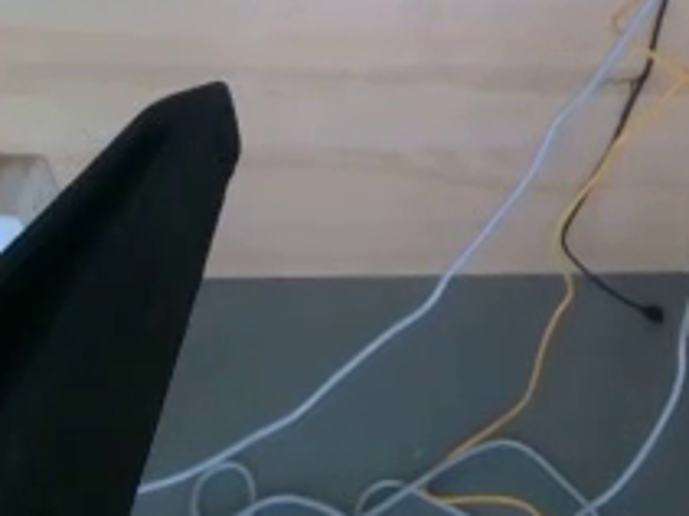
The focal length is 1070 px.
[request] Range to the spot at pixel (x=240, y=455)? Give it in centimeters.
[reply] ~110 centimeters
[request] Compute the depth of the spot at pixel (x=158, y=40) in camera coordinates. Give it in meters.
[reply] ~0.98 meters
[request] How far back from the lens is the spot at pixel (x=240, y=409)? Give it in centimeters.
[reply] ~113 centimeters
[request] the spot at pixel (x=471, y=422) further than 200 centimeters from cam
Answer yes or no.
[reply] no
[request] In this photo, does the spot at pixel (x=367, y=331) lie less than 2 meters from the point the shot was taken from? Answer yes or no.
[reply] yes
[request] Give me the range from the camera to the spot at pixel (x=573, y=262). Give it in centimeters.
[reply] ~115 centimeters
